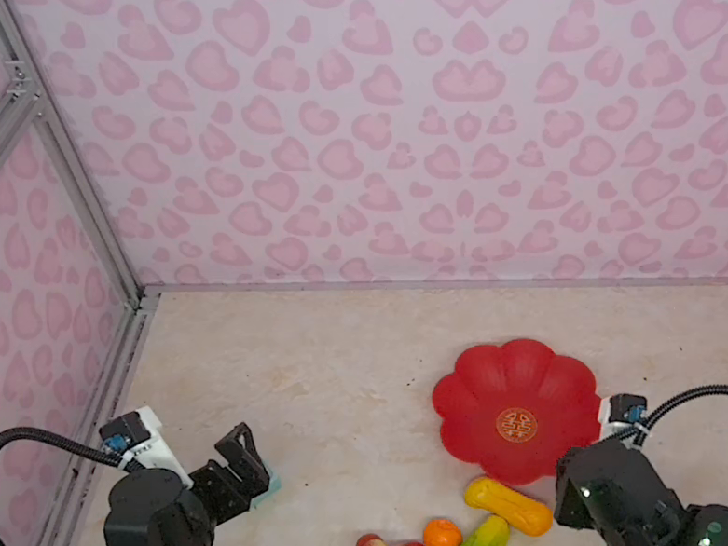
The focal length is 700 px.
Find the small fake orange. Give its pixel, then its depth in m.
(442, 536), 0.891 m
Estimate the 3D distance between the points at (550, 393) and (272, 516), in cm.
45.2
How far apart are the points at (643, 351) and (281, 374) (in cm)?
59.0
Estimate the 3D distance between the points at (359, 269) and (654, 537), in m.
0.788
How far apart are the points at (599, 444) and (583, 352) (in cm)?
51.5
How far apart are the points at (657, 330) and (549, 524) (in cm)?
42.8
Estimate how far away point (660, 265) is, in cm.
124.7
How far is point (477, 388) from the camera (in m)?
1.079
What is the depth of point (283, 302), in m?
1.223
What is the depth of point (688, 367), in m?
1.121
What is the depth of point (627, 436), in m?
0.685
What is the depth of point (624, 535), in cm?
61.1
